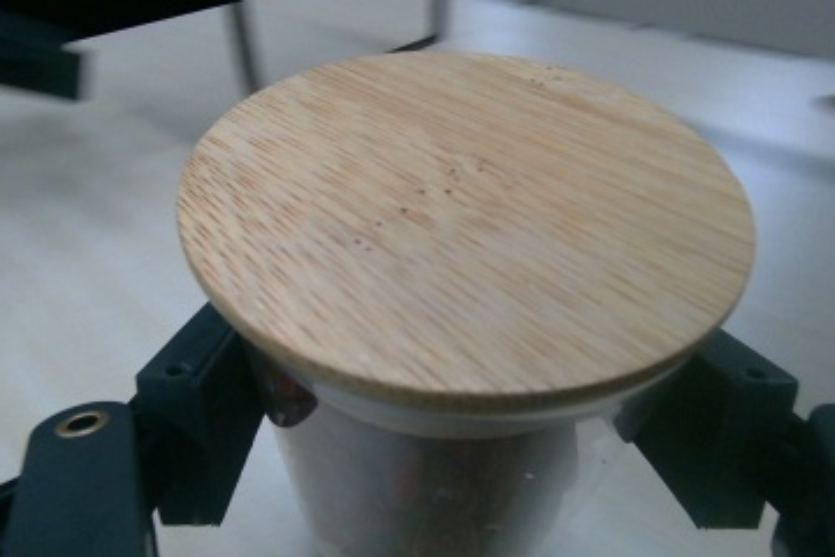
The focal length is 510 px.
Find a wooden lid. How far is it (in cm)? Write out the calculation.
Pixel: (469, 226)
Edges: (180, 217), (752, 248)
Size in pixels = √((752 - 180)² + (248 - 217)²) = 573 px
Actual size ≈ 7.3 cm
Distance from the camera = focal length × actual size / size in pixels = 510 × 7.3 / 573 = 6.5 cm
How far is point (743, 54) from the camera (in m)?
0.529
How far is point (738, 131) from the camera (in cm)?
39.3
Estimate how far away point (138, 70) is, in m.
0.482
